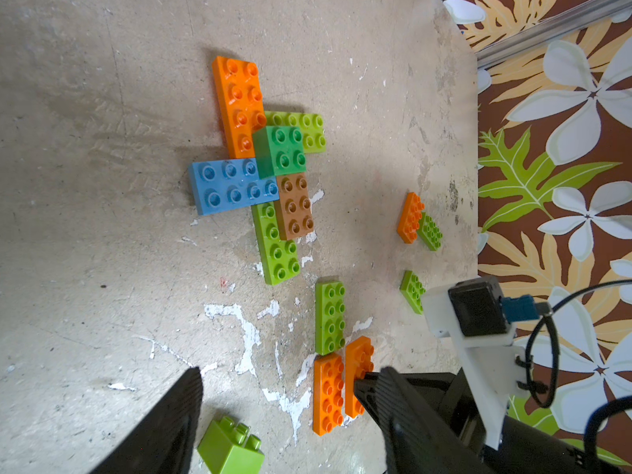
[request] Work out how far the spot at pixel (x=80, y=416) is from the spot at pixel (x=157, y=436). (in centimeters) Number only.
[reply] 12.4
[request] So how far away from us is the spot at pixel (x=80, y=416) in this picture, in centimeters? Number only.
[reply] 13.4
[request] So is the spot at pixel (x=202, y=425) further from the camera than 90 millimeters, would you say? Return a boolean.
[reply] true
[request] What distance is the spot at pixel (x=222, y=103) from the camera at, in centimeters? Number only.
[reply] 17.8
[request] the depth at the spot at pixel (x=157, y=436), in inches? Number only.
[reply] 2.4
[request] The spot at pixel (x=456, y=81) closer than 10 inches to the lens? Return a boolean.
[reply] false
